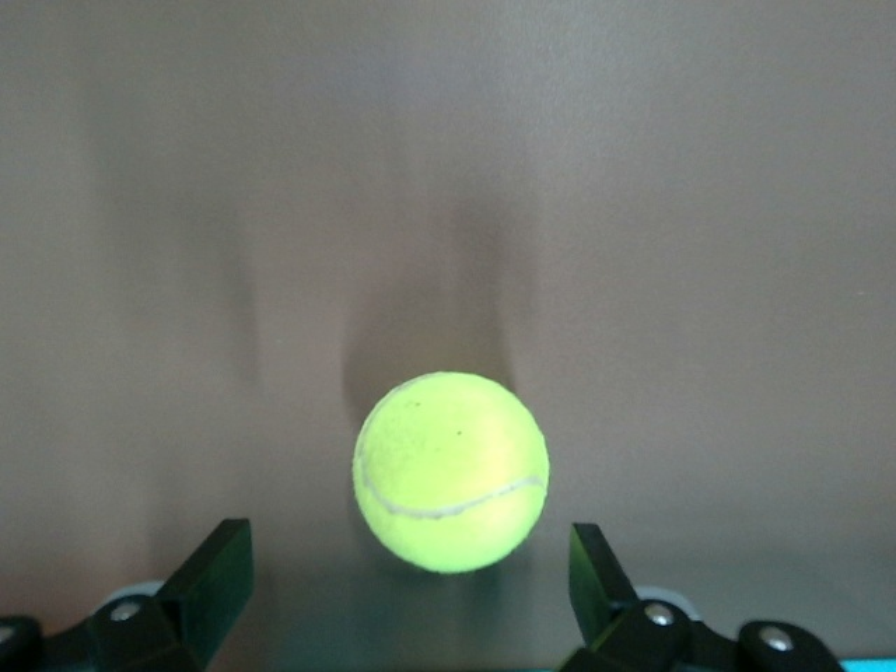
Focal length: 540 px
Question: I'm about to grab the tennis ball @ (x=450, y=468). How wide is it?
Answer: 5.9 centimeters or so.

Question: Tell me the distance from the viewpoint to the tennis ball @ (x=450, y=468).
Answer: Approximately 15.1 centimeters.

